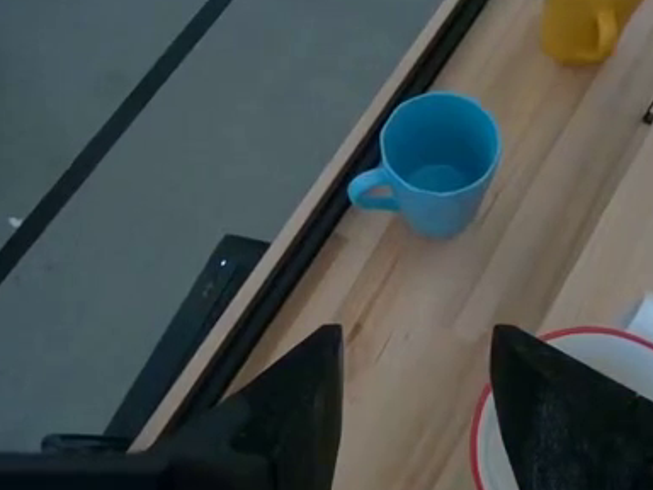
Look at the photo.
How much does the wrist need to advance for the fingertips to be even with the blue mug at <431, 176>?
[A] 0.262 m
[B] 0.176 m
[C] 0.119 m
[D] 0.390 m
[D]
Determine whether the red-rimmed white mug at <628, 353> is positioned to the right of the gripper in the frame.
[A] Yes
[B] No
[A]
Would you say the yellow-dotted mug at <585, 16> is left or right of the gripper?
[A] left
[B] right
[B]
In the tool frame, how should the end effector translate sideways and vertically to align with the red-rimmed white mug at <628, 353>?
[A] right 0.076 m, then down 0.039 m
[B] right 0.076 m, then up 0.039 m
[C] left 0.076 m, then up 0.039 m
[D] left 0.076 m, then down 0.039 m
[A]
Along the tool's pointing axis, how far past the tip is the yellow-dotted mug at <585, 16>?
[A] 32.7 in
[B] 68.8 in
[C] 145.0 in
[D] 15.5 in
[D]
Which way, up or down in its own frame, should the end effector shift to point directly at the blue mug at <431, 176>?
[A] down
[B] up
[A]
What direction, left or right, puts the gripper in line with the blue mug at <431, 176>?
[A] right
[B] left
[A]
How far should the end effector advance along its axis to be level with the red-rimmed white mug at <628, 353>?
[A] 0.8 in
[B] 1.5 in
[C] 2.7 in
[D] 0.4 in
[C]
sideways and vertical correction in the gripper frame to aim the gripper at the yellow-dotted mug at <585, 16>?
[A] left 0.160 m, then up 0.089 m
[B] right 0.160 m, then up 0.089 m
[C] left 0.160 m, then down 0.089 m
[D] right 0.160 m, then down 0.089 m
[B]
